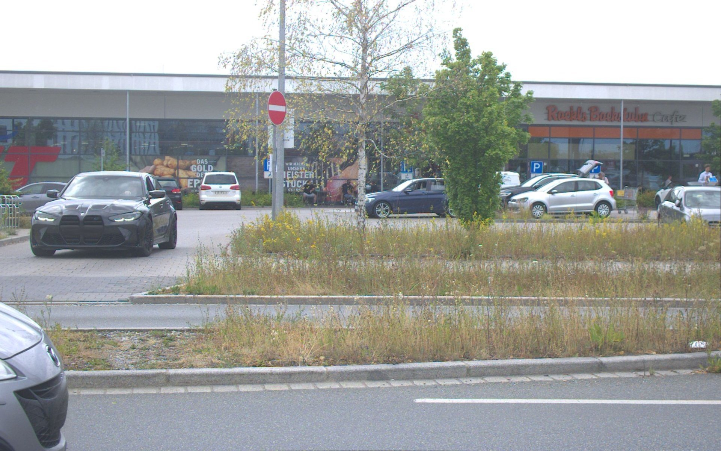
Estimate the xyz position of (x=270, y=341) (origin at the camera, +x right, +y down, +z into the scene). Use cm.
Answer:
(-69, 94, 1009)

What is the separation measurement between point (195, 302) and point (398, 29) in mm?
9030

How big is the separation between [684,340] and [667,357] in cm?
50

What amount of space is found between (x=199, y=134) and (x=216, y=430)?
61463 millimetres

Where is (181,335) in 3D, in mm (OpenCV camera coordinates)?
(-1541, 985, 11201)

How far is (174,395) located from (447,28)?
14.8m

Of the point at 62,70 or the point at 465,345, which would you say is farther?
the point at 62,70

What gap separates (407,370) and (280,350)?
1.09 m

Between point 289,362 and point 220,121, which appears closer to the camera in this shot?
point 289,362

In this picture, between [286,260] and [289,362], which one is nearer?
[289,362]

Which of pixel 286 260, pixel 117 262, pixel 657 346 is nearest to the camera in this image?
pixel 657 346

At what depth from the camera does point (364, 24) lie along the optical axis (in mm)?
22022

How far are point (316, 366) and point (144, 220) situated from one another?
39.6 feet

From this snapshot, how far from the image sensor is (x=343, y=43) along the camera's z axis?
999 inches

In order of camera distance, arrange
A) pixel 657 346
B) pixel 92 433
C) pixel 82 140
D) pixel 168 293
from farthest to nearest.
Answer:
pixel 82 140 → pixel 168 293 → pixel 657 346 → pixel 92 433

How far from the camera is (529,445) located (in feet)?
24.0

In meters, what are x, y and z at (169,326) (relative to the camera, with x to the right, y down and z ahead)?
(-1.87, 1.04, 12.75)

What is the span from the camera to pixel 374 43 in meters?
23.9

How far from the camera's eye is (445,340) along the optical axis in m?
9.84

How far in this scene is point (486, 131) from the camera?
2838cm

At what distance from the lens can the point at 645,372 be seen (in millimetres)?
9623

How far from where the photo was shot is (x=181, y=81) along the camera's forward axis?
2506 inches

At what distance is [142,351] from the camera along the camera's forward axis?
10206mm
